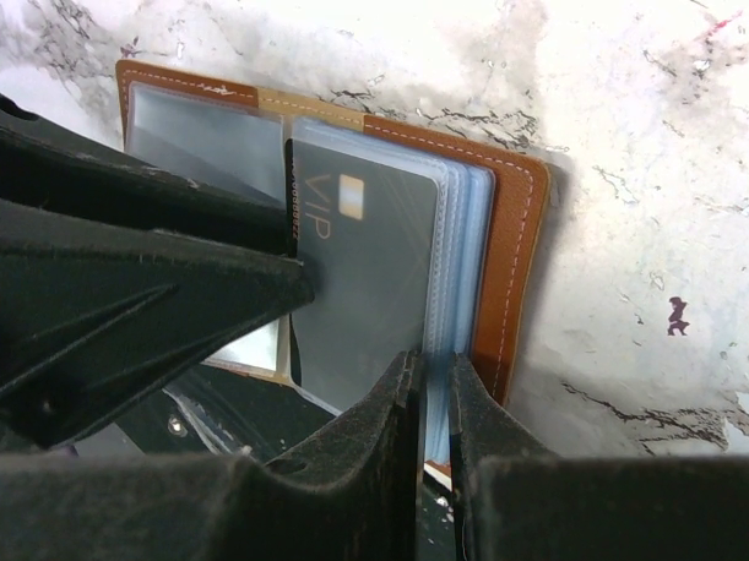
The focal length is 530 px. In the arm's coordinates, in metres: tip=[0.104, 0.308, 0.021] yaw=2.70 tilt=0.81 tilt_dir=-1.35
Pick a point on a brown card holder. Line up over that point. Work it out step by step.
Brown card holder: pixel (522, 174)
Going straight down, the gripper lands at: (458, 351)
Error right in the image: about 0.024 m
Error up in the image: about 0.052 m
Image right, in the arm's axes = (cos(yaw), sin(yaw)) = (cos(2.70), sin(2.70)) = (-0.904, 0.427)
Image up, in the arm's axes = (-sin(yaw), cos(yaw)) = (-0.427, -0.904)
Move = error right * image right + error up * image up = 0.024 * (-0.904, 0.427) + 0.052 * (-0.427, -0.904) = (-0.044, -0.037) m
Target = tip + move = (0.104, 0.308) + (-0.044, -0.037) = (0.060, 0.271) m
Distance to move = sqrt((-0.044)^2 + (-0.037)^2) = 0.057 m
Lined up before the move (within 0.02 m)? 0.057 >= 0.02, so no
